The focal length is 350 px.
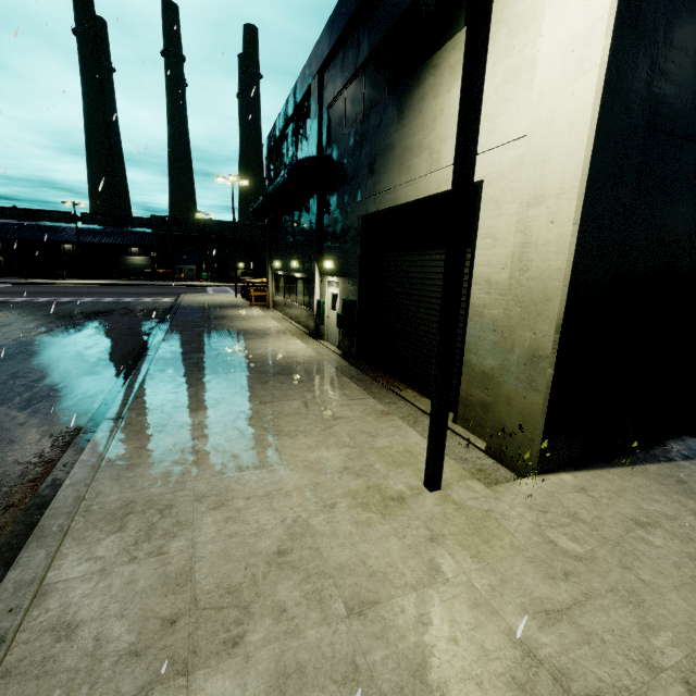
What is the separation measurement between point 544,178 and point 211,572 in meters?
6.14

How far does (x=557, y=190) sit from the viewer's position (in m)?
4.57

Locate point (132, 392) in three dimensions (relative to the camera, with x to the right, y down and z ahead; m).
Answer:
(-4.85, 0.99, 7.82)

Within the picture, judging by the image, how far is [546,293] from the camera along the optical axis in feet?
15.7

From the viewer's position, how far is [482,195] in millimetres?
6051

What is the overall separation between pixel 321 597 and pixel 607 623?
2.48 m

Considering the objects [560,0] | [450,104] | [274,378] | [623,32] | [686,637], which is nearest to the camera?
[686,637]

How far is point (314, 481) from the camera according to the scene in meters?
4.85

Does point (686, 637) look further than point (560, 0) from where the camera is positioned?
No

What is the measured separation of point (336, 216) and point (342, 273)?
6.85 feet

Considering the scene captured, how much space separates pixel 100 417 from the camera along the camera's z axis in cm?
702

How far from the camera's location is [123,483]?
4648 millimetres

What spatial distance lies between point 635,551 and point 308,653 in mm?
3624

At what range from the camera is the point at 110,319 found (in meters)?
19.1

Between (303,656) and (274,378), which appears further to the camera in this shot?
(274,378)

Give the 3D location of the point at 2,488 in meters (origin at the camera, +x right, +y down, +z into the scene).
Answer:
(-4.82, 1.97, 4.86)

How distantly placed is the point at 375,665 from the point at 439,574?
1073 millimetres

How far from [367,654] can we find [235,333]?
537 inches

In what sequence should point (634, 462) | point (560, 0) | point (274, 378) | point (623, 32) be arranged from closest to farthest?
point (623, 32), point (560, 0), point (634, 462), point (274, 378)

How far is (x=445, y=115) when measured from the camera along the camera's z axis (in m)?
6.83

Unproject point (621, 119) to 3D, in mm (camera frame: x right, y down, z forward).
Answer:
(3349, -2803, 4262)

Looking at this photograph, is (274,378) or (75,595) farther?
(274,378)

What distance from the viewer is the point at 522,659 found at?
8.84 ft
